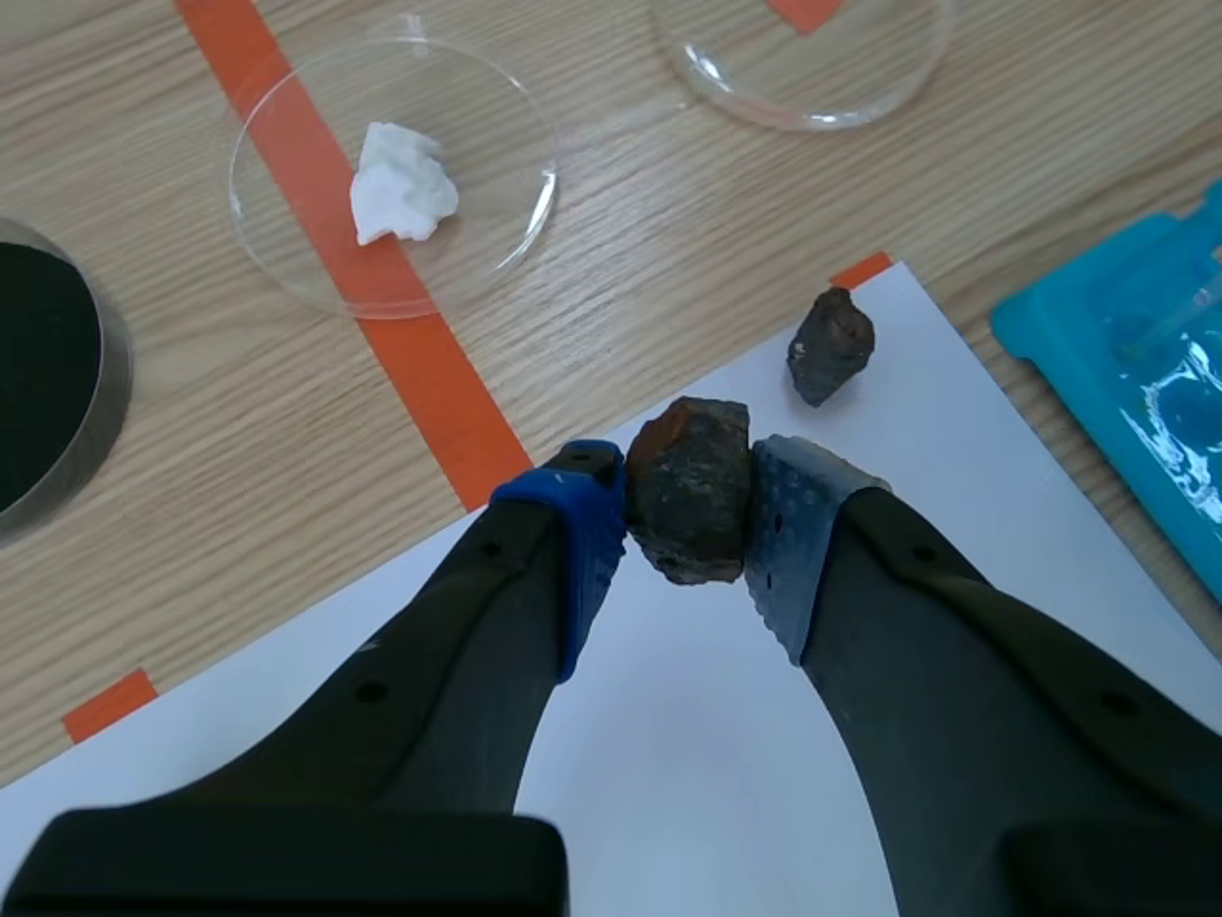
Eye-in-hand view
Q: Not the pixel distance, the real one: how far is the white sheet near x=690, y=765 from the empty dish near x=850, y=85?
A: 19.8 centimetres
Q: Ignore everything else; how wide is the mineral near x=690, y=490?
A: 2.0 centimetres
